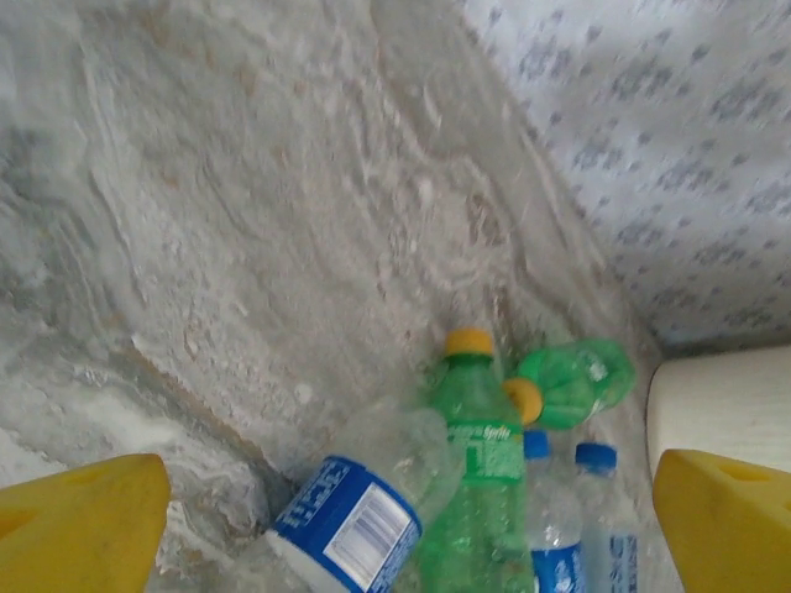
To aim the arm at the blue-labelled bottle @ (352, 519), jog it 22 millimetres to the left and 93 millimetres down.
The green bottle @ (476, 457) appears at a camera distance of 260 millimetres.
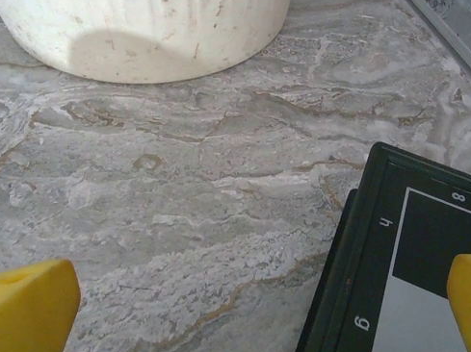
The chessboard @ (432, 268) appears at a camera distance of 134 millimetres.
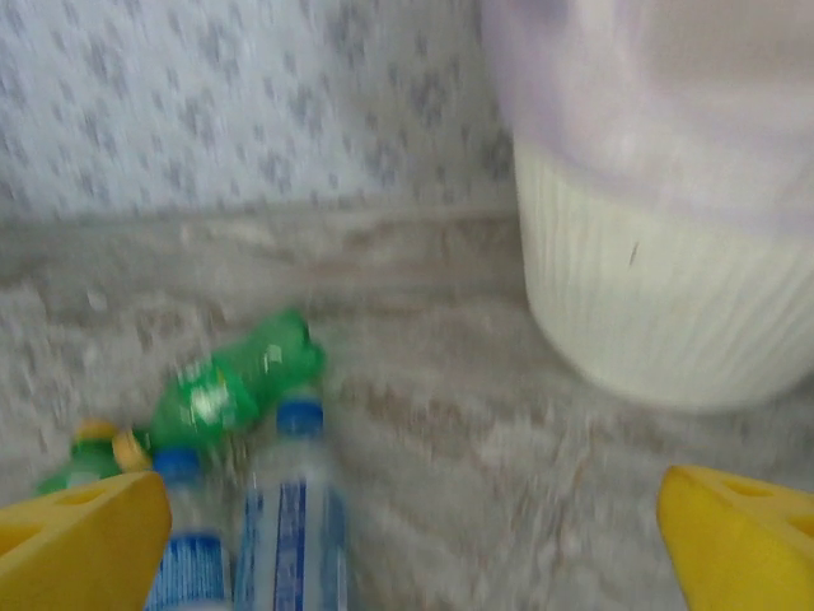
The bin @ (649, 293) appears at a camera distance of 243 millimetres.
